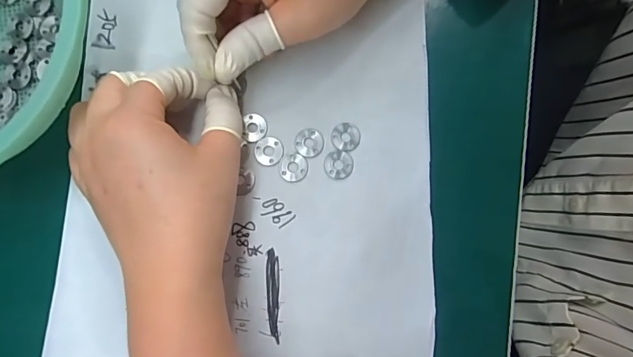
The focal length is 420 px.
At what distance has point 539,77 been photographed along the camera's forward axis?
47.2 cm

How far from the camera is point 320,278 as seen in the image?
239 mm

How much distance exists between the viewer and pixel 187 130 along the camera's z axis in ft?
0.80

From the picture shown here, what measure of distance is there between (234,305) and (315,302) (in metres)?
0.04

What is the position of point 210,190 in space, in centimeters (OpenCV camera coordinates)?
(-4.9, 0.6, 19.2)

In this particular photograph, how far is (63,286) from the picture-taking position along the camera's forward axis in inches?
8.85

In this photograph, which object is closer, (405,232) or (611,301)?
(405,232)

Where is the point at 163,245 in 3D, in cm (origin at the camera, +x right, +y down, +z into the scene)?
(-6.6, 2.9, 18.0)

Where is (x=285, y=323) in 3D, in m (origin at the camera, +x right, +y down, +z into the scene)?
(-0.017, 0.080, 0.235)

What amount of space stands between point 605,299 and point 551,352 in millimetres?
47

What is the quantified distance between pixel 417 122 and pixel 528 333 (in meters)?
0.17

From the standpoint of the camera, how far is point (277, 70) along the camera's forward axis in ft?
0.84

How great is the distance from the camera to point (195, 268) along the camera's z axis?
18.1 centimetres

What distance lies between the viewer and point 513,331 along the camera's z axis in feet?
1.01

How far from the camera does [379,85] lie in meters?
0.26

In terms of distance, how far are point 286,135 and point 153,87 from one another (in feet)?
0.26

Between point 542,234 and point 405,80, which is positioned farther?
point 542,234

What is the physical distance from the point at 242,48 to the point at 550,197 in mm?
273

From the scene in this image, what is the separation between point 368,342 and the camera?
0.769 feet

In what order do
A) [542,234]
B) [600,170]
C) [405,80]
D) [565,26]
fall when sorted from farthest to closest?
[565,26]
[542,234]
[600,170]
[405,80]

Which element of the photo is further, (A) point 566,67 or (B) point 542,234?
(A) point 566,67

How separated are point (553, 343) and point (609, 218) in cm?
9.2

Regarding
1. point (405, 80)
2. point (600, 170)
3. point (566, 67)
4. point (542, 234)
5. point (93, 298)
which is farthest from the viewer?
point (566, 67)
